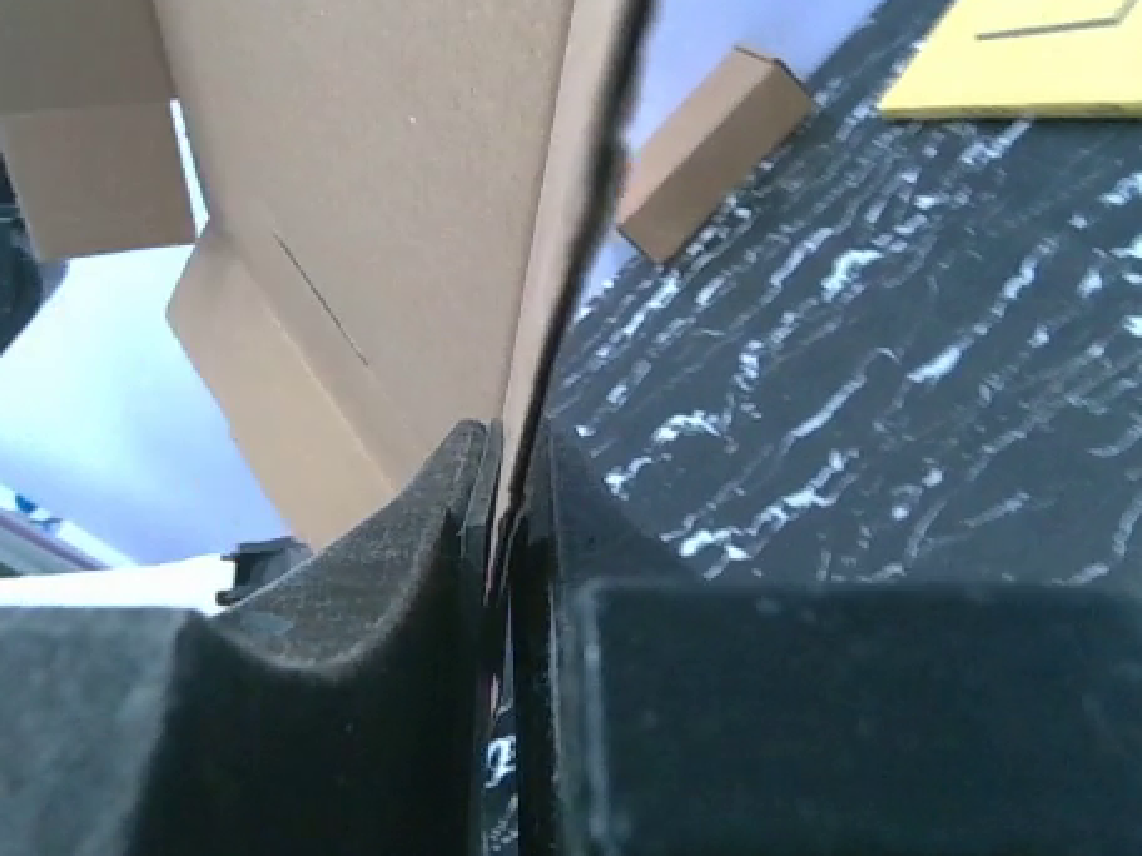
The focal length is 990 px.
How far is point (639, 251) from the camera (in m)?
0.803
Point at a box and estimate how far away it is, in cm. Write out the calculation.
Position in the image: (747, 106)
Endpoints: (625, 235), (785, 66)
Apparent span = √((785 - 625)² + (235 - 66)²) = 233 px
True span ≈ 18.0 cm
Depth = focal length · true span / apparent span = 990 · 18.0 / 233 = 76.5 cm
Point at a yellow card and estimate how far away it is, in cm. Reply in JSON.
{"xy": [1088, 23], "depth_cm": 55.9}
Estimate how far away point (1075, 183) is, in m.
0.504
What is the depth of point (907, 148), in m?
0.641
